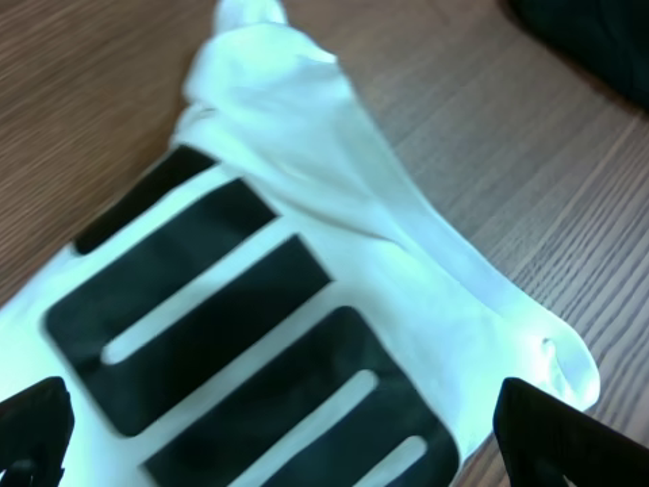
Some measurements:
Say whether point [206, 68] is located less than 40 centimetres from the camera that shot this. Yes
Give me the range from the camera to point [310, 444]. It's 14.5 centimetres away.
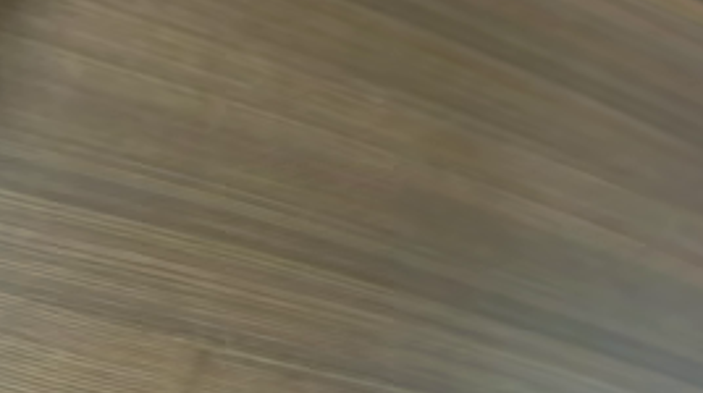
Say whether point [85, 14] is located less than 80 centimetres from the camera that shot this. Yes
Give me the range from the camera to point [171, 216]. It's 34.5 centimetres away.
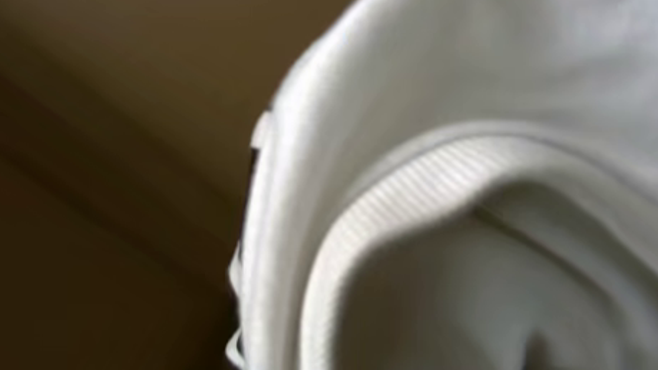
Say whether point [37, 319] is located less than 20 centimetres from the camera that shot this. No
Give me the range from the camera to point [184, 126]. It's 51.4 centimetres away.
